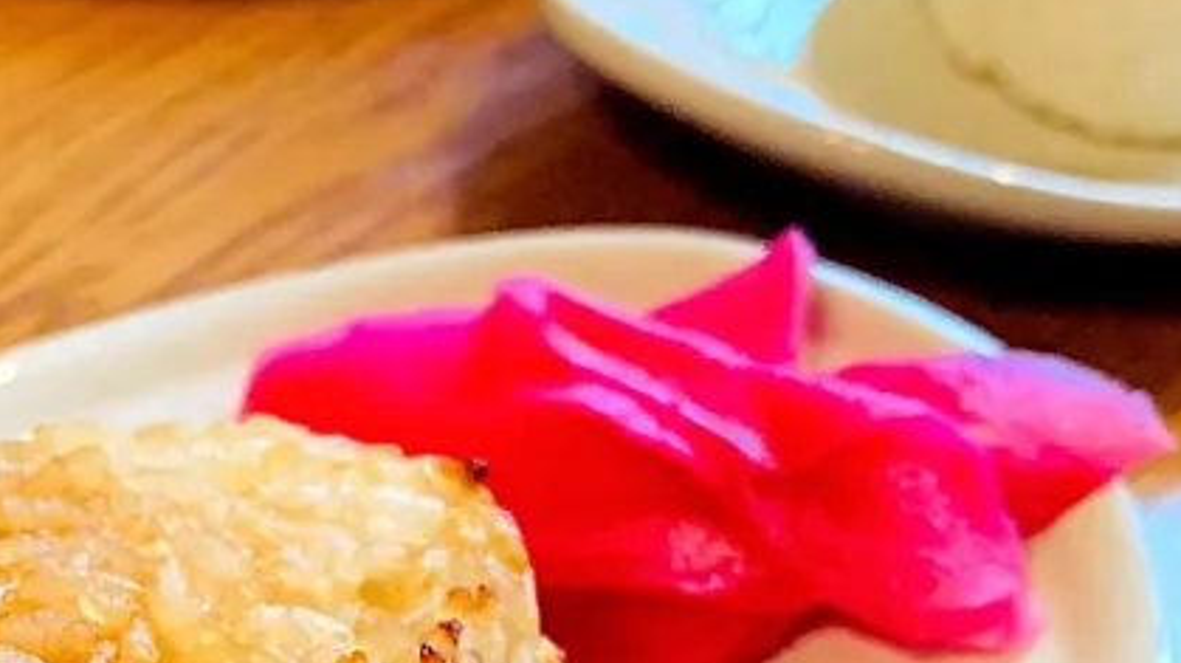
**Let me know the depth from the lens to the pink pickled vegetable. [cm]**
32.2 cm

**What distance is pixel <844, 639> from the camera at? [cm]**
32.2 cm

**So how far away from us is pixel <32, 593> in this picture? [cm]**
28.3 cm

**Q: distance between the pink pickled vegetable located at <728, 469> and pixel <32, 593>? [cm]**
6.9 cm

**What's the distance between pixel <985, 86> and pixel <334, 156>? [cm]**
6.6 cm

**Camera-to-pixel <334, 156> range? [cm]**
41.1 cm

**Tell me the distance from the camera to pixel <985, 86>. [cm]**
40.2 cm

